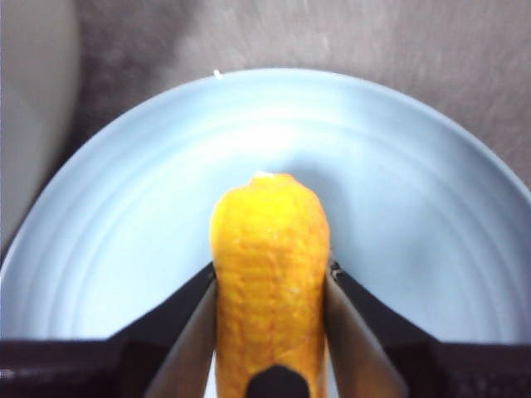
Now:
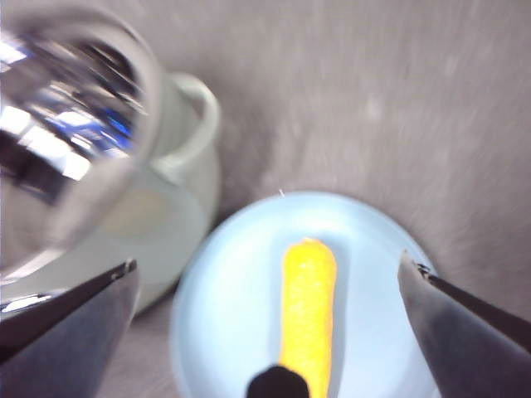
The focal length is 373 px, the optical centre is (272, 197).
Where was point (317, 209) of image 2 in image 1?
[287, 106]
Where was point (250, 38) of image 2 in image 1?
out of view
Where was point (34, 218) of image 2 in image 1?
out of view
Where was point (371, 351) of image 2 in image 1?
out of view
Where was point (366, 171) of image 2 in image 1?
[391, 17]
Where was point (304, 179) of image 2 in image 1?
[261, 42]
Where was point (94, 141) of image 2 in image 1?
out of view
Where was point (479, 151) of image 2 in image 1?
out of view
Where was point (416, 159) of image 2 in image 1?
out of view
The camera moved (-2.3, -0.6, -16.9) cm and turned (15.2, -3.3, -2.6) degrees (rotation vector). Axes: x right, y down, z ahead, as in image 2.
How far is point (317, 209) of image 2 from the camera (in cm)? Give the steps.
Same point in image 1: (287, 106)
Lens distortion: small
With the camera's turn undone = (287, 106) rotated by (-15.2, 3.3, 2.6) degrees = (310, 208)
Shift in x = 310 - 317 = -7 px, too small to triangulate
Depth by eye: about 31.5 cm
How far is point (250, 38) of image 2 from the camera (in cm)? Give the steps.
Same point in image 1: out of view, so can't triangulate
Depth by eye: about 44.7 cm
